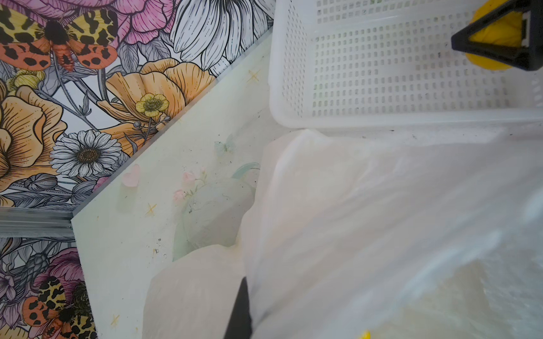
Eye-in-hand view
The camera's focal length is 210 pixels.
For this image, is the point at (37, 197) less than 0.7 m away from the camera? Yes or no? Yes.
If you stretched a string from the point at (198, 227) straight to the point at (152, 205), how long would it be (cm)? Roughly 12.0 cm.
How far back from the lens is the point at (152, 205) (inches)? Around 16.7 in.
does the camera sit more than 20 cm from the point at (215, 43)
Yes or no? Yes.
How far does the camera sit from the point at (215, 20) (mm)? Its depth is about 389 mm.
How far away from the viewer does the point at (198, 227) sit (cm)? 38.7 cm from the camera.
